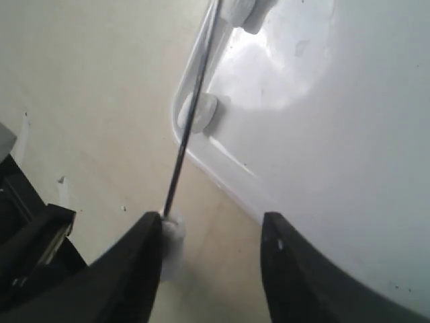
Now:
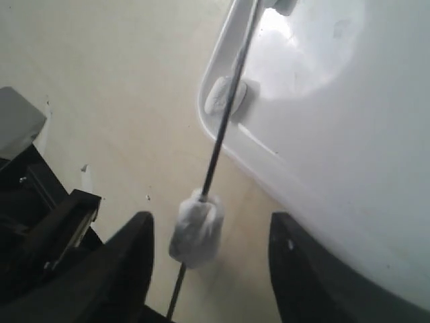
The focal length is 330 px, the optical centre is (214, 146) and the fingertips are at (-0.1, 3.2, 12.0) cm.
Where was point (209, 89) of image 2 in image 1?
[182, 103]
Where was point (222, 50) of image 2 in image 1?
[194, 67]
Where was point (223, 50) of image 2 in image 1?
[194, 67]
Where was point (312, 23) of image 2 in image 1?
[277, 41]
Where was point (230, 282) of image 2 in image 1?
[202, 294]
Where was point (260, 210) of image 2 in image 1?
[231, 222]
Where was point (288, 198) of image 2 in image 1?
[257, 210]
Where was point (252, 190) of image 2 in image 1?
[223, 203]
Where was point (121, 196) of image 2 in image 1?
[98, 208]
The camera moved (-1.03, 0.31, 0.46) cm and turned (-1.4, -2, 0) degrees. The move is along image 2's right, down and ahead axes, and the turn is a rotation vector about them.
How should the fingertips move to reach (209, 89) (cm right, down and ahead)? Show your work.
Same point in image 1: (182, 103)
Lens distortion: small
With the camera's turn undone = (182, 103) rotated by (1.4, 2, 0) degrees = (194, 95)
Shift in x = 194 − 209 = -15 px
Pixels from centre = 194 − 214 = -20 px
Depth = (focal length × move right − pixels from centre × move ahead) ÷ shift = (330 × (-1.03) − (-20) × 0.46) ÷ (-15) = (-339.9 − (-9.2)) ÷ (-15) = -330.7 ÷ (-15) = 22.0 cm
Right of the camera = (x − centre x) × depth ÷ focal length = (209 − 214) × 22.0 ÷ 330 = -0.3 cm
Down from the camera = (y − centre y) × depth ÷ focal length = (89 − 146) × 22.0 ÷ 330 = -3.8 cm
From the fingertips = (right, down, depth) − fingertips = (-0.3, -3.8, 22.0) − (-0.1, 3.2, 12.0) = (-0.2, -7.0, 10.0) cm
Between the fingers? no
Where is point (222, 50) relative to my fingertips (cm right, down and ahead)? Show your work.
Same point in image 1: (194, 67)
Lens distortion: small
With the camera's turn undone = (194, 67) rotated by (1.4, 2, 0) degrees = (205, 59)
Shift in x = 205 − 222 = -17 px
Pixels from centre = 205 − 214 = -9 px
Depth = (focal length × move right − pixels from centre × move ahead) ÷ shift = (330 × (-1.03) − (-9) × 0.46) ÷ (-17) = (-339.9 − (-4.14)) ÷ (-17) = -335.76 ÷ (-17) = 19.8 cm
Right of the camera = (x − centre x) × depth ÷ focal length = (222 − 214) × 19.8 ÷ 330 = 0.5 cm
Down from the camera = (y − centre y) × depth ÷ focal length = (50 − 146) × 19.8 ÷ 330 = -5.8 cm
From the fingertips = (right, down, depth) − fingertips = (0.5, -5.8, 19.8) − (-0.1, 3.2, 12.0) = (0.6, -9.0, 7.8) cm
Between the fingers? no
